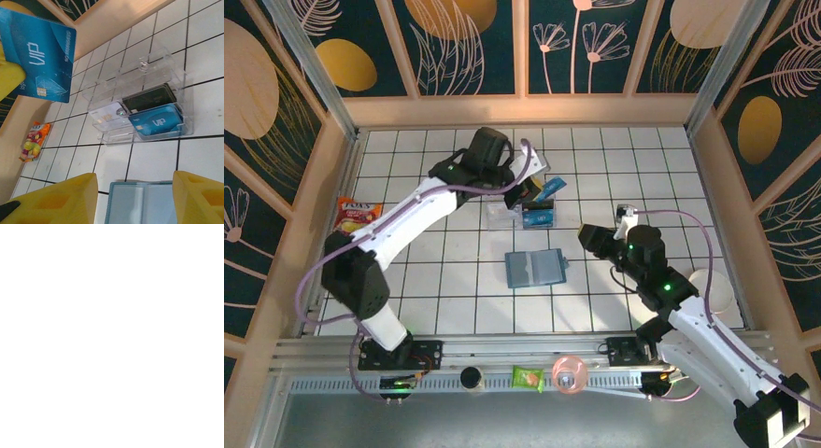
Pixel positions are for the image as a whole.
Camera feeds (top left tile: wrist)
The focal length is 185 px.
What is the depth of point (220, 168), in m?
0.238
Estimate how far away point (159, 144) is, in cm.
31.8
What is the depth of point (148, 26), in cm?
52.6
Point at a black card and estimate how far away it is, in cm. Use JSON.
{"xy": [149, 98], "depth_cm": 29.1}
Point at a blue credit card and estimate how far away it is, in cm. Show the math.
Pixel: (37, 56)
Endpoints: (3, 51), (73, 59)
Apparent size = sqrt((73 - 3)^2 + (59 - 51)^2) = 70 px
Actual size ≈ 5.3 cm
Distance = focal length * actual size / apparent size = 185 * 5.3 / 70 = 14.0 cm
